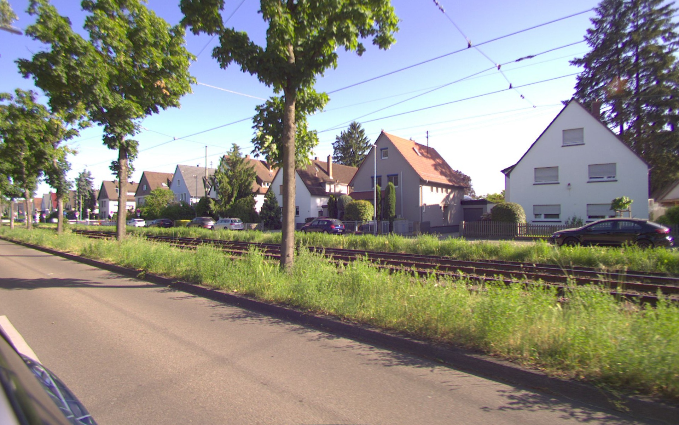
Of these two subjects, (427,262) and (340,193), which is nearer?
(427,262)

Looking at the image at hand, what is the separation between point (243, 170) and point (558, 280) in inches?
1609

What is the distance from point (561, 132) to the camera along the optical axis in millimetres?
26024

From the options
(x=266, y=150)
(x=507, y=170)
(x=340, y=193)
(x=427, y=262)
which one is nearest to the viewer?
(x=266, y=150)

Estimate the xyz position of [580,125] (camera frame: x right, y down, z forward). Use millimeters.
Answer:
(17666, -5984, 25320)

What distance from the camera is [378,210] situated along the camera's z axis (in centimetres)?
3242

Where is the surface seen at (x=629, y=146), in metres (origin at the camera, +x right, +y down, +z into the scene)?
(19.76, -4.23, 23.62)

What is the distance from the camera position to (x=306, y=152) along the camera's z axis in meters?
7.95

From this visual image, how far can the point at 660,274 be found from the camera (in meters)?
9.01

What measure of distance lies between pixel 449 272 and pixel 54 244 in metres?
18.4

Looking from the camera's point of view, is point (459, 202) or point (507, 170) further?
point (459, 202)

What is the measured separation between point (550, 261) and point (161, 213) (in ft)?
187

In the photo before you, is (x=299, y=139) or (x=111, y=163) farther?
(x=111, y=163)

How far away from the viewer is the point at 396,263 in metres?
11.6

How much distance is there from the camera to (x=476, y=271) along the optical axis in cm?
986

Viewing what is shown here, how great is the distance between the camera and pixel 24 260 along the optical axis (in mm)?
13338

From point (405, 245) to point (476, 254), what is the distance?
10.7 ft

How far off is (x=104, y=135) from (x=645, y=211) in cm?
3096

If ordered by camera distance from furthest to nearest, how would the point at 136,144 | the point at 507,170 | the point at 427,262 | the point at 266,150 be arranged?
1. the point at 507,170
2. the point at 136,144
3. the point at 427,262
4. the point at 266,150

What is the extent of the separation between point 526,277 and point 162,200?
63.7 meters

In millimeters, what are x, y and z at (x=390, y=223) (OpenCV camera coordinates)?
(4777, 1013, 30141)

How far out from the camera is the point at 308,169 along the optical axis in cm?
4660

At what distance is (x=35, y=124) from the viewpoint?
20.0 meters
